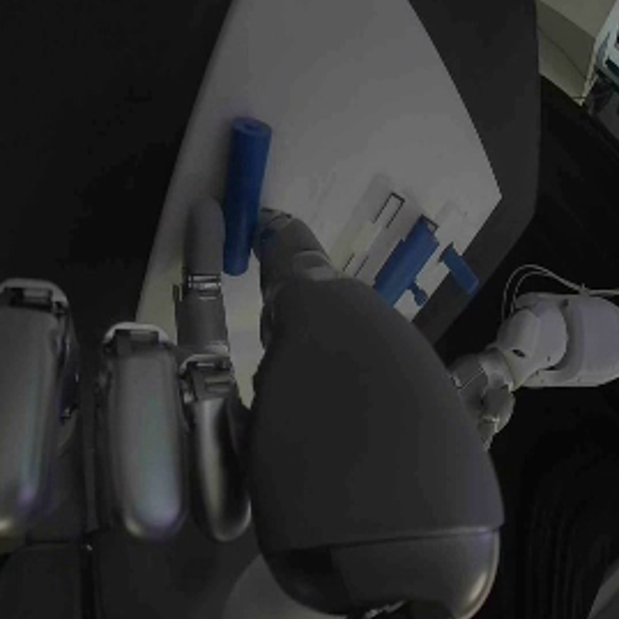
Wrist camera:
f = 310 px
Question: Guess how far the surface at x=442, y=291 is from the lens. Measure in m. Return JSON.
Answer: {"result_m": 0.458}

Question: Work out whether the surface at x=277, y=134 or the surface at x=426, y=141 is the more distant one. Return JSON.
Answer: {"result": "surface at x=426, y=141"}

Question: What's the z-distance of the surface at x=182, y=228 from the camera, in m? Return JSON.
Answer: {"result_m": 0.117}

